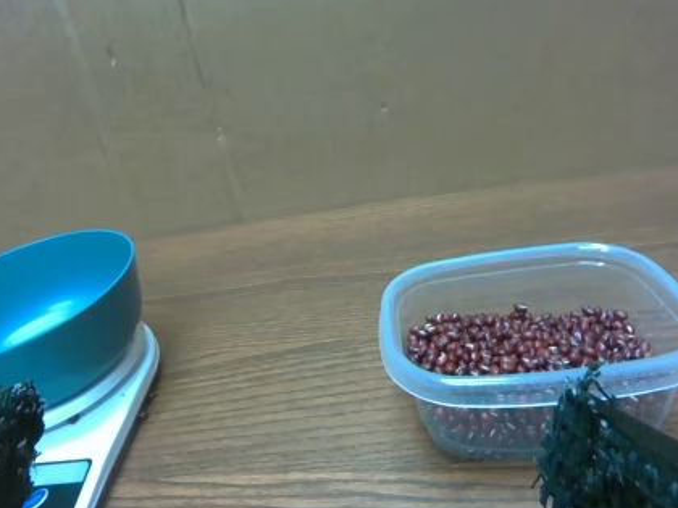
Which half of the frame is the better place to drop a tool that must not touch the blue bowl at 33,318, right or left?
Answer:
right
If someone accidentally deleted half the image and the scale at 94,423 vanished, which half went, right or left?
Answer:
left
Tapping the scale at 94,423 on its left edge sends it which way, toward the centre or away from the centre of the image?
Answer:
toward the centre
